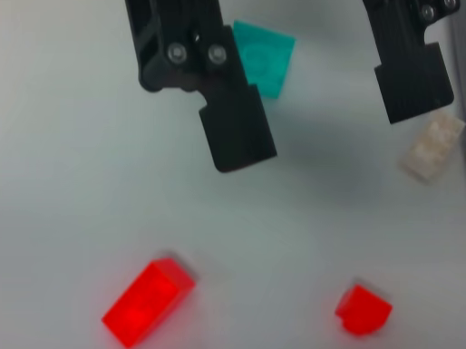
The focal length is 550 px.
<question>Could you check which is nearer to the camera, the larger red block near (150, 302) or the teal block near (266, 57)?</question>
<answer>the larger red block</answer>
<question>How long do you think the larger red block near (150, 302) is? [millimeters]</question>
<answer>40mm</answer>
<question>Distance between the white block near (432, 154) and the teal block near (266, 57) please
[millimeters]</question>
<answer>87mm</answer>
